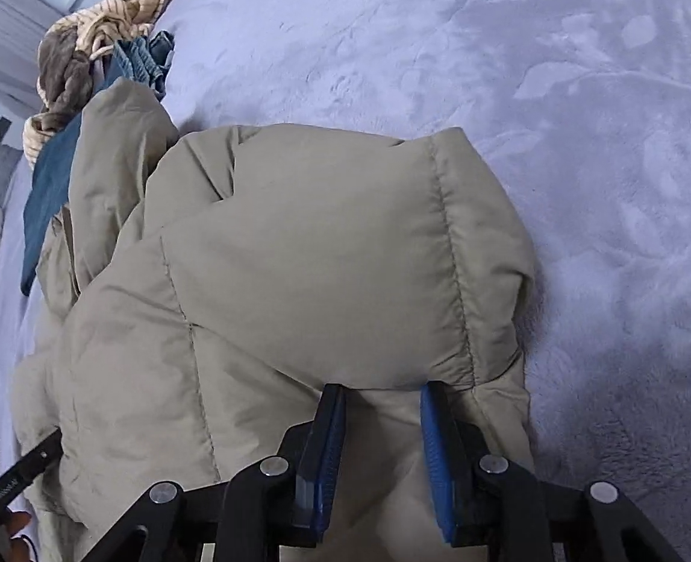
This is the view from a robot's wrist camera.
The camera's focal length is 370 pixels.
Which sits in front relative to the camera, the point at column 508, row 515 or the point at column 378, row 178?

the point at column 508, row 515

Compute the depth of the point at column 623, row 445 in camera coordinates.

roughly 0.083 meters

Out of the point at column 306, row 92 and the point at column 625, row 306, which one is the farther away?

the point at column 306, row 92

